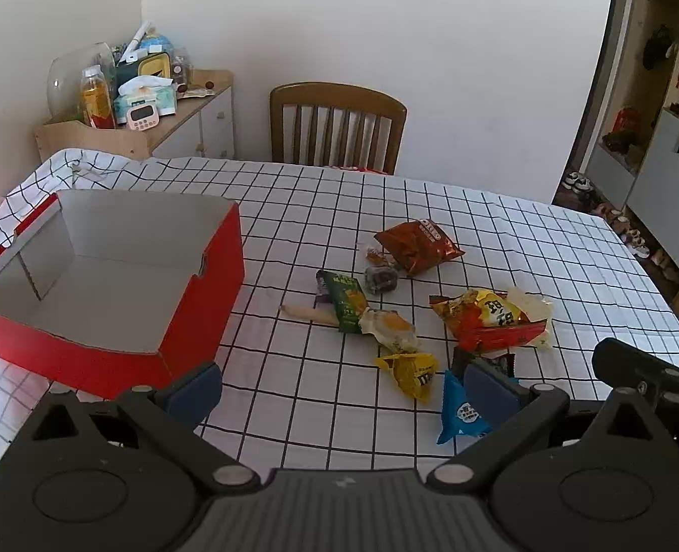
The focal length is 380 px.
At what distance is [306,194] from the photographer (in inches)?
24.22

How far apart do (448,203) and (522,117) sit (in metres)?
0.81

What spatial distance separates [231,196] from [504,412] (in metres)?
0.57

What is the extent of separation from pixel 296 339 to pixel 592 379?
1.172ft

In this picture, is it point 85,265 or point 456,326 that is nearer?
point 456,326

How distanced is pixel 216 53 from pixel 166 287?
101.3 centimetres

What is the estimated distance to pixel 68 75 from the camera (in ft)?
1.95

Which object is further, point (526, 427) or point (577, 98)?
point (577, 98)

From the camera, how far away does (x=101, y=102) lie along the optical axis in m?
0.63

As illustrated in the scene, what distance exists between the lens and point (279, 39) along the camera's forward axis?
1033 millimetres

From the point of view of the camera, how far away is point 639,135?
2.11 m

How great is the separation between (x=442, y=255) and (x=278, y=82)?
96.2 cm

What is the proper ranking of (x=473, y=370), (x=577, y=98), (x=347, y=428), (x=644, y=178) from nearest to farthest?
(x=473, y=370), (x=347, y=428), (x=577, y=98), (x=644, y=178)

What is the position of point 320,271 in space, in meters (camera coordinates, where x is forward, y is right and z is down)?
(0.441, -0.023, -0.005)

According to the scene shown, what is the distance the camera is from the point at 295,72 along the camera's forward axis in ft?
3.64

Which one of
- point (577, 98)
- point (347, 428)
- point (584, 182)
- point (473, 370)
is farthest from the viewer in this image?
point (584, 182)

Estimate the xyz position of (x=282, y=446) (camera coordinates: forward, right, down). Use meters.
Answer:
(0.302, -0.050, 0.148)

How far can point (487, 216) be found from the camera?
0.62m

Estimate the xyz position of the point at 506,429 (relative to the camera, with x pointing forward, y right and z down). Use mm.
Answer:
(72, 36, 34)

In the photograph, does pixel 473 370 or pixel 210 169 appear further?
pixel 210 169

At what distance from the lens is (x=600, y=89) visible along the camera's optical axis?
221.7 cm

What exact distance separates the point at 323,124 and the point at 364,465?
3.752 ft

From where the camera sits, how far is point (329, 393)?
0.35m
